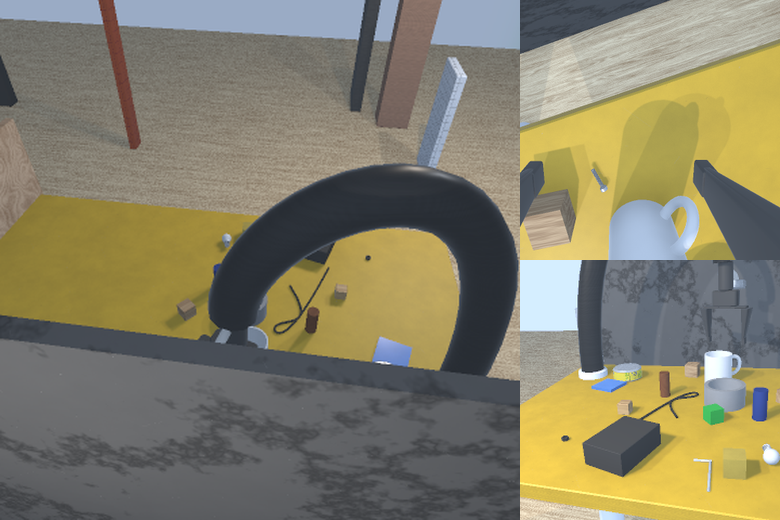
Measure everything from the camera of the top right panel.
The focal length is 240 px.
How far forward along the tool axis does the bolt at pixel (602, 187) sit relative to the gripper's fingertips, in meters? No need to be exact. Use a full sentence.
The forward offset of the bolt at pixel (602, 187) from the gripper's fingertips along the gripper's pointing direction is 0.08 meters.
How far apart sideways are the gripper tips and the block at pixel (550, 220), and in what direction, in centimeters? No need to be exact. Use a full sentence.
The lateral move that lines the hand up with the block at pixel (550, 220) is 6 centimeters to the left.
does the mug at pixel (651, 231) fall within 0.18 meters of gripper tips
Yes
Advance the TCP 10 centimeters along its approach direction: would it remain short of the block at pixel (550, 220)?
No
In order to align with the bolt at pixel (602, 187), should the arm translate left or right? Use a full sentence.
The lateral correction needed for the bolt at pixel (602, 187) is to the left.
